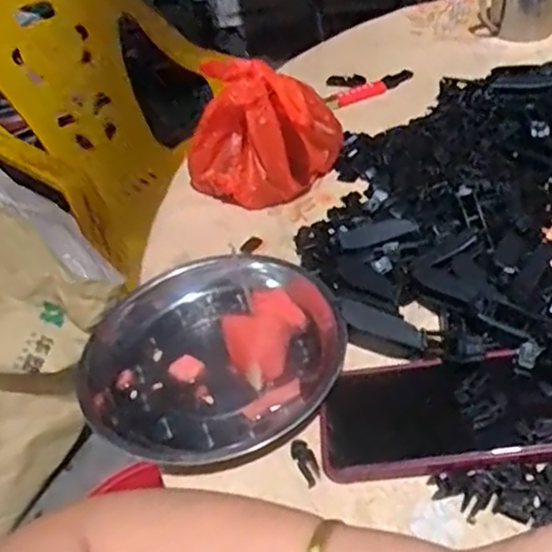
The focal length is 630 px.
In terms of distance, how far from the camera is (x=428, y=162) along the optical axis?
1.940 feet

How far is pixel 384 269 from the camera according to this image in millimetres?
499

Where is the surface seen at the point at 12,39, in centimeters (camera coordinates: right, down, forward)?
(-49.9, -45.8, 126.5)

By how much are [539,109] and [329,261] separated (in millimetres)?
295

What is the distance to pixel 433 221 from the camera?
1.708 feet

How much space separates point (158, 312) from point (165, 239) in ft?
0.43

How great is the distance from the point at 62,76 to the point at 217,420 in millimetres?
1090

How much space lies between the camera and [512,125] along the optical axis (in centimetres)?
62.1

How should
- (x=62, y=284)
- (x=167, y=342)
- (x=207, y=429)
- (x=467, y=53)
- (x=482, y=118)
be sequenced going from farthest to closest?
(x=62, y=284), (x=467, y=53), (x=482, y=118), (x=167, y=342), (x=207, y=429)

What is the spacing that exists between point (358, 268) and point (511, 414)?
0.17m

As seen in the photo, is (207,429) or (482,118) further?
(482,118)

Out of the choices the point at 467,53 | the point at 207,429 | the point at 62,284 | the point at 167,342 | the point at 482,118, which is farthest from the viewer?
the point at 62,284

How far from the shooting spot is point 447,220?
517 millimetres

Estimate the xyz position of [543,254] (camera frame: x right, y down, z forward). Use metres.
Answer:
(0.212, -0.017, 0.473)

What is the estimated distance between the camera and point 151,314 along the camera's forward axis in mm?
515

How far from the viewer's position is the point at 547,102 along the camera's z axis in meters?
0.62

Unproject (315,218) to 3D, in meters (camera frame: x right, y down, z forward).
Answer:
(0.039, -0.055, 0.584)

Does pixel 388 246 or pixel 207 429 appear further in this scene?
pixel 388 246

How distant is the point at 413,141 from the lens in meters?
0.62

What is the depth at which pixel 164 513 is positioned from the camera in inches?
13.22

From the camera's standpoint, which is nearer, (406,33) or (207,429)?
(207,429)

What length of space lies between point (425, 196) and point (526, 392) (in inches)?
8.87

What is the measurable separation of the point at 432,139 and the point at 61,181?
70.8cm
